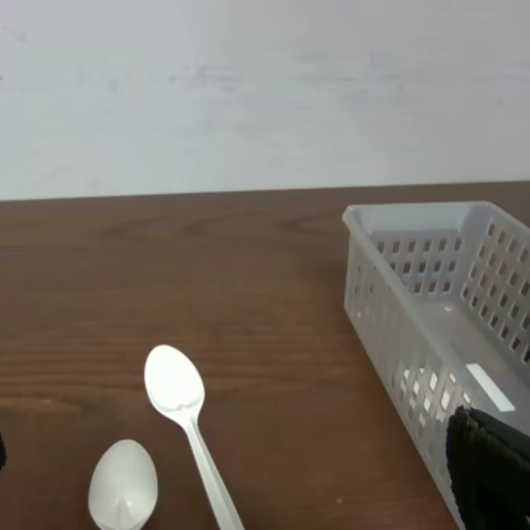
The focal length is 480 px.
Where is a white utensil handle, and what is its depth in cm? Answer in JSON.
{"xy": [220, 499], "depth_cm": 26.0}
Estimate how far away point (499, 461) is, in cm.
7.8
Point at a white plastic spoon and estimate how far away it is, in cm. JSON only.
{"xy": [124, 486], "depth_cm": 26.1}
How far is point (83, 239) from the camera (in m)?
0.51
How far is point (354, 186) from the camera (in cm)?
63.8
